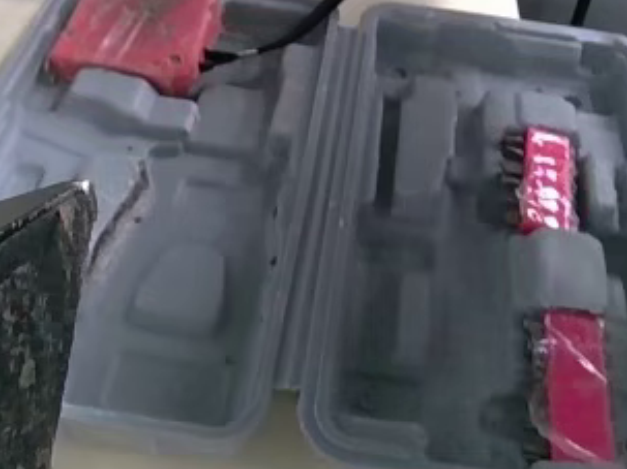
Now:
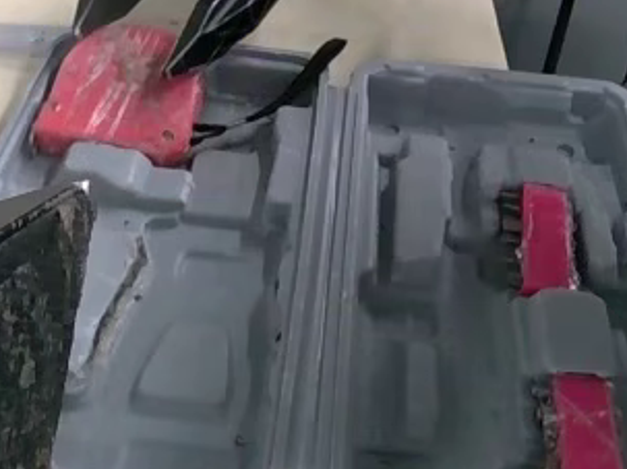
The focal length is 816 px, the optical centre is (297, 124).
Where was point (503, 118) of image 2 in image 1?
[511, 66]
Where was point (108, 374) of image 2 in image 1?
[105, 290]
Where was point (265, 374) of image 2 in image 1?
[259, 296]
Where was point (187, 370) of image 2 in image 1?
[182, 289]
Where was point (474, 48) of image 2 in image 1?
out of view
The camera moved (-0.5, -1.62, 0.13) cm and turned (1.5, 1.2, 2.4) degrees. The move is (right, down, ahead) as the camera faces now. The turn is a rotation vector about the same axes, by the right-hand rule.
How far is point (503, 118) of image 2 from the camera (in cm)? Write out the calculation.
In image 1: (511, 66)
Lens distortion: small
Corrected for the turn = (511, 66) rotated by (-1.5, -1.2, -2.4) degrees = (490, 79)
Parallax in y = 79 - 118 = -39 px
Pixels from centre = 79 - 124 = -45 px
Depth = (focal length * move down - pixels from centre * move ahead) / parallax = (816 * (-1.62) - (-45) * 0.13) / (-39) = (-1321.92 - (-5.85)) / (-39) = -1316.07 / (-39) = 33.7 cm
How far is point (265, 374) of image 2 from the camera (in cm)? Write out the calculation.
In image 1: (259, 296)
Lens distortion: small
Corrected for the turn = (259, 296) rotated by (-1.5, -1.2, -2.4) degrees = (249, 320)
Parallax in y = 320 - 374 = -54 px
Pixels from centre = 320 - 124 = 196 px
Depth = (focal length * move down - pixels from centre * move ahead) / parallax = (816 * (-1.62) - 196 * 0.13) / (-54) = (-1321.92 - 25.48) / (-54) = -1347.4 / (-54) = 25.0 cm
